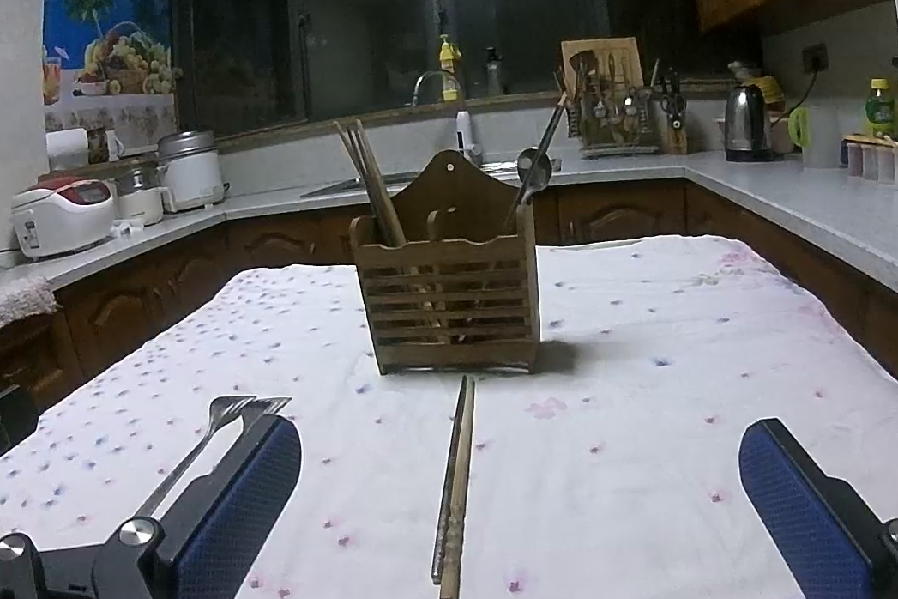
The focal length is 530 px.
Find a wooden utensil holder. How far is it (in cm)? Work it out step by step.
Location: (450, 299)
Endpoints: (438, 154), (450, 368)
Size in the image = √((450 − 438)² + (368 − 154)²) = 214 px
Physical size ≈ 19.2 cm
Distance from the camera = focal length × physical size / size in the image = 530 × 19.2 / 214 = 47.6 cm
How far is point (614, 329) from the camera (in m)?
0.50
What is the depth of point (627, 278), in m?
0.64
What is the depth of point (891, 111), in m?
1.02
